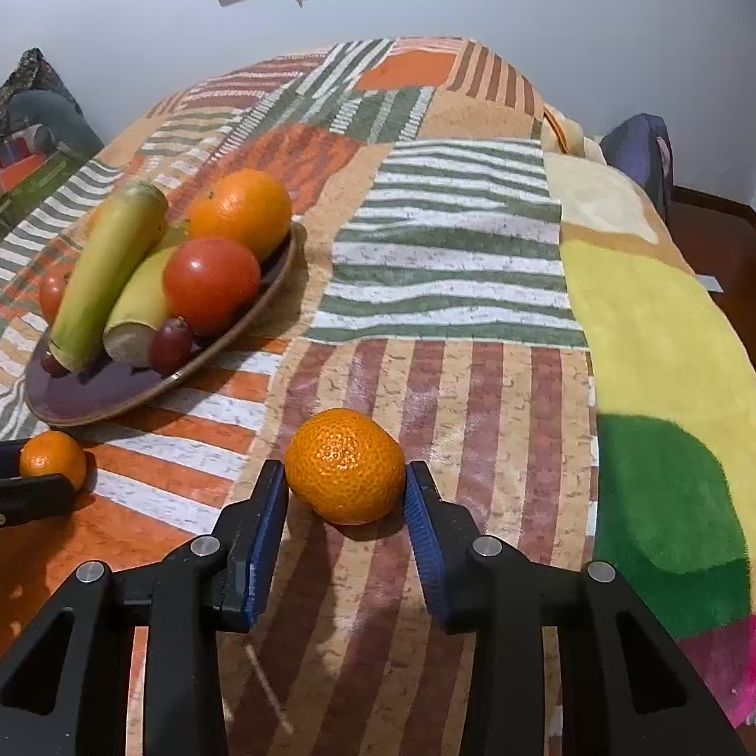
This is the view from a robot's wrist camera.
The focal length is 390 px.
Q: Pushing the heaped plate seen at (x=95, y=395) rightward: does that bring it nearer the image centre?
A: yes
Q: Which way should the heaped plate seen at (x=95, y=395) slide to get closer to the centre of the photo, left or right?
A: right
